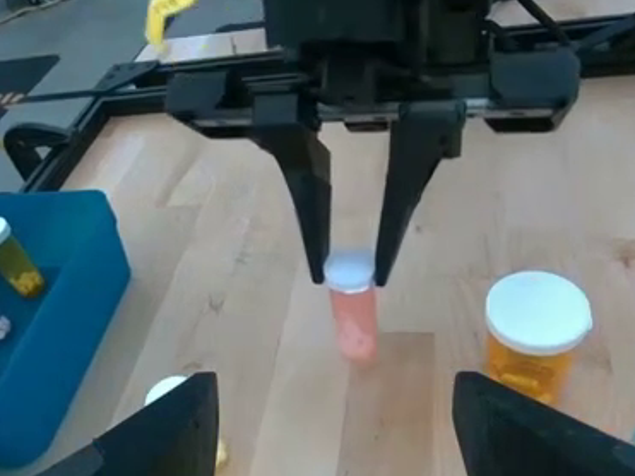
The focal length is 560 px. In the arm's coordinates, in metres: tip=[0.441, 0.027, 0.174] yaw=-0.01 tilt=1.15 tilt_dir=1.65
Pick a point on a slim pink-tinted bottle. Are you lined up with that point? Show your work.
Slim pink-tinted bottle: at (350, 264)
Where the gripper would land if it went straight down: below the image
Gap right in the image ~ 0.003 m
Gap up in the image ~ 0.136 m
Image right, in the arm's axes = (cos(yaw), sin(yaw)) = (cos(-0.01), sin(-0.01)) = (1.000, -0.010)
Image up, in the arm's axes = (-sin(yaw), cos(yaw)) = (0.010, 1.000)
Move = gap right * image right + gap up * image up = 0.003 * (1.000, -0.010) + 0.136 * (0.010, 1.000) = (0.004, 0.136) m
Target = tip + move = (0.441, 0.027) + (0.004, 0.136) = (0.445, 0.163) m
Distance to move = sqrt(0.004**2 + 0.136**2) = 0.136 m
Lined up (within 0.02 m)? 0.136 >= 0.02, so no
